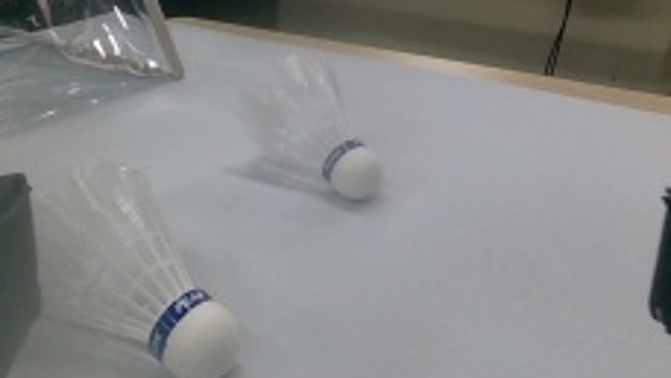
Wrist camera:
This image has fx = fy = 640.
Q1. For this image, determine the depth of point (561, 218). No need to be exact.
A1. 30 centimeters

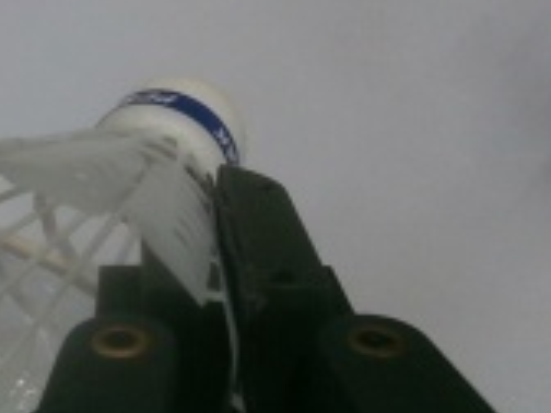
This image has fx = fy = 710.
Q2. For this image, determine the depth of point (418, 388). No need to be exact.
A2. 7 centimeters

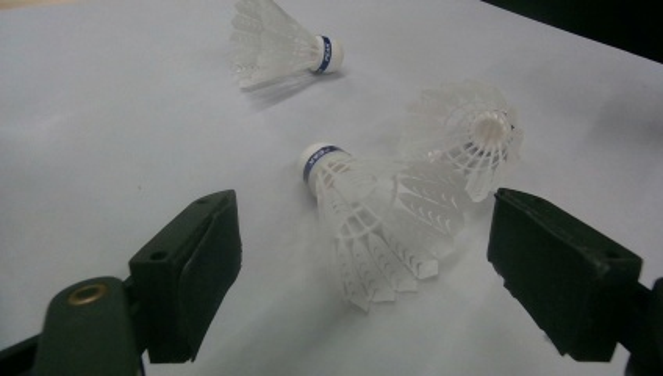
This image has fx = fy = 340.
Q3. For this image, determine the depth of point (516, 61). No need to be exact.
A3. 33 centimeters

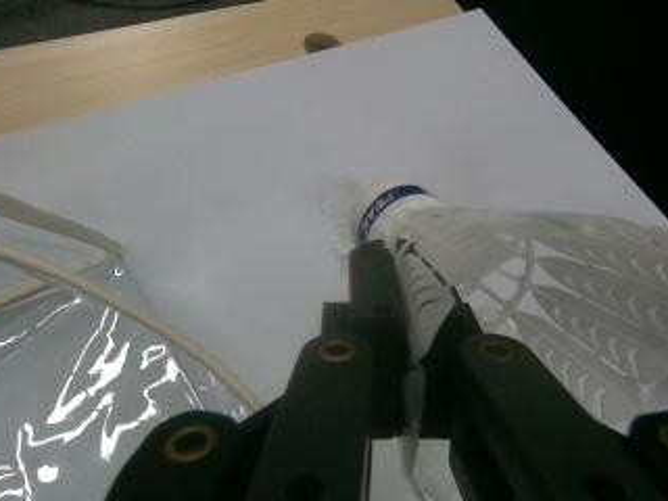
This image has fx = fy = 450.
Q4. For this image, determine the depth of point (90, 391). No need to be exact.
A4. 30 centimeters

